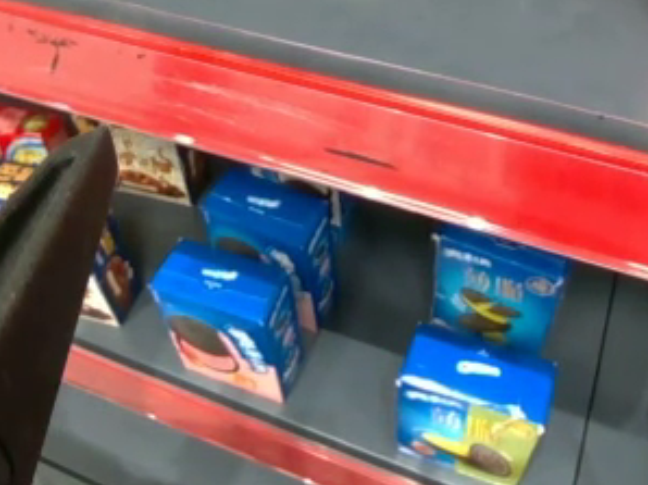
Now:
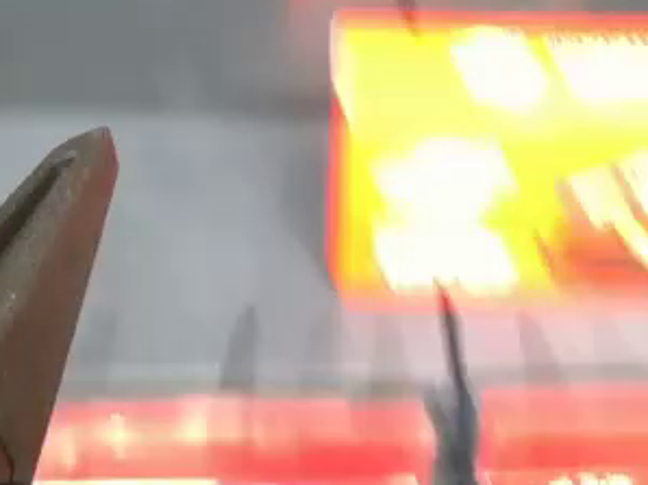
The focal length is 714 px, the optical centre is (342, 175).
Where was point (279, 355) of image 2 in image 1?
[597, 91]
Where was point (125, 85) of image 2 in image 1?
out of view
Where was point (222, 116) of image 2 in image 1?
out of view
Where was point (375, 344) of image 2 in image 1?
out of view
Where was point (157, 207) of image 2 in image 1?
out of view
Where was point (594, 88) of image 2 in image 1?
out of view
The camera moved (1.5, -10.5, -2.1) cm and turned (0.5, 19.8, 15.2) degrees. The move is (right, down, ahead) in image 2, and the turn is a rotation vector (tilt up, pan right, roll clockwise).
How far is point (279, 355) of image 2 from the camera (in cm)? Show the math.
Match in image 1: (597, 91)
Lens distortion: small
With the camera's turn undone = (597, 91) rotated by (-0.5, -19.8, -15.2) degrees = (315, 73)
Parallax in y = 73 − 355 = -282 px
Pixels from centre = 73 − 175 = -102 px
Depth = (focal length × move down − pixels from centre × move ahead) ÷ parallax = (714 × (-10.5) − (-102) × (-2.1)) ÷ (-282) = (-7497 − 214.2) ÷ (-282) = -7711.2 ÷ (-282) = 27.3 cm
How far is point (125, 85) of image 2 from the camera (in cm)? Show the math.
Match in image 1: out of view, so can't triangulate
Estimated depth ≈ 36.4 cm
